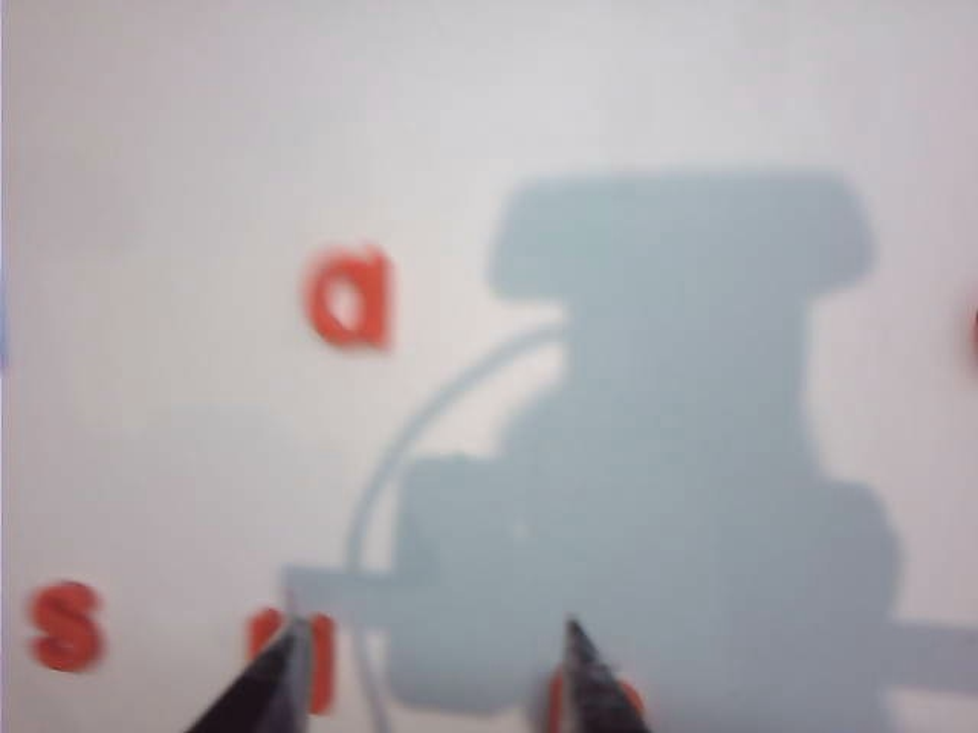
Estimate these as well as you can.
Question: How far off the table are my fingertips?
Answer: about 7.7 cm

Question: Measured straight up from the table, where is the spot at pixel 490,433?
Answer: about 0.0 cm

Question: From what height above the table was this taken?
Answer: about 16.7 cm

